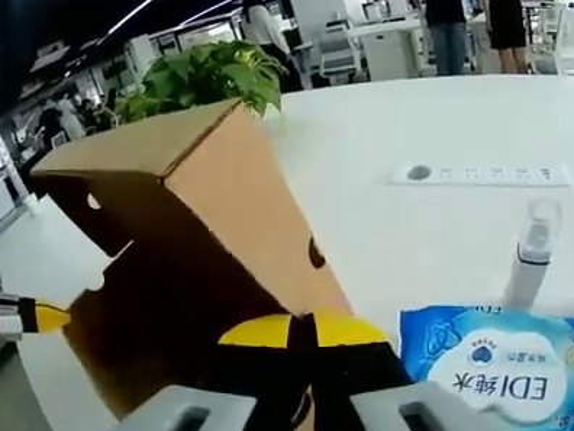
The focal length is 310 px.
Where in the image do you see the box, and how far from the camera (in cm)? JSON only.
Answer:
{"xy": [150, 330], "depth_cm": 33.3}

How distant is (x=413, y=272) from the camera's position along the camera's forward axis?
308 mm

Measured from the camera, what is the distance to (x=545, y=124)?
0.424m

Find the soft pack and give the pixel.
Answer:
(548, 372)

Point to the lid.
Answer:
[222, 198]

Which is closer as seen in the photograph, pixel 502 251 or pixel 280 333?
pixel 280 333

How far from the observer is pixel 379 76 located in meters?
2.758

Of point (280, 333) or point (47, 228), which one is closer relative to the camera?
point (280, 333)

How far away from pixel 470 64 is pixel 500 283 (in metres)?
2.865

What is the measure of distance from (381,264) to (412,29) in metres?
3.106

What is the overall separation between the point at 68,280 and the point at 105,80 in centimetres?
661.1

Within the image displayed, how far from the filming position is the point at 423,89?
2.484 feet

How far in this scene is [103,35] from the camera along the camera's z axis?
464.7cm

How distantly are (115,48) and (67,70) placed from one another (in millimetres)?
1205

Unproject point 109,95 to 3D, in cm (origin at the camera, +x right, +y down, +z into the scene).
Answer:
(-368.8, -233.5, 513.9)

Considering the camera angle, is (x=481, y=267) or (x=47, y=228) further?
(x=47, y=228)

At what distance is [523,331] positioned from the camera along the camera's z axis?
0.170 metres

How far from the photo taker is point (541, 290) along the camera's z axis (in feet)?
0.715

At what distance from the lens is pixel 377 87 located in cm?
87.6

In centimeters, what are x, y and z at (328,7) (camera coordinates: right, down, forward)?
(67.9, -351.8, 430.8)
